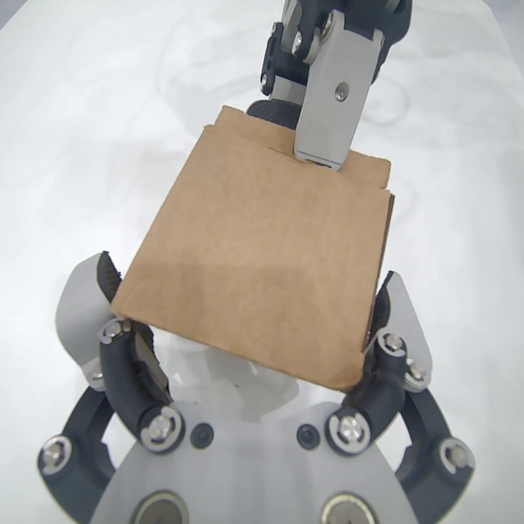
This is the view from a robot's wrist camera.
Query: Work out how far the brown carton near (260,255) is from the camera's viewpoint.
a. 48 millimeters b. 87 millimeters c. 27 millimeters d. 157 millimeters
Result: b.
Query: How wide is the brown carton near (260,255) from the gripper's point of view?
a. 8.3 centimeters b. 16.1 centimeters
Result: a.
